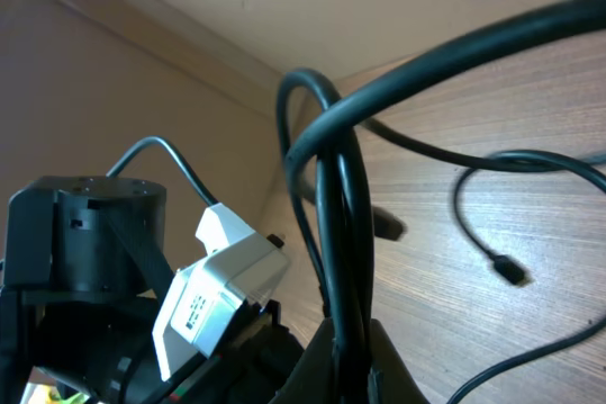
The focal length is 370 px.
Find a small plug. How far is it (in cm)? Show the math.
Location: (506, 266)
Endpoints: (494, 256), (526, 284)
Span in the image = sqrt((526 - 494)^2 + (284 - 256)^2) = 43 px
True span: about 4.2 cm
Distance from the camera = focal length * true span / span in the image = 370 * 4.2 / 43 = 36.1 cm
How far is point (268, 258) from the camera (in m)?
0.16
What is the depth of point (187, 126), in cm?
79.2
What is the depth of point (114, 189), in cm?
20.3
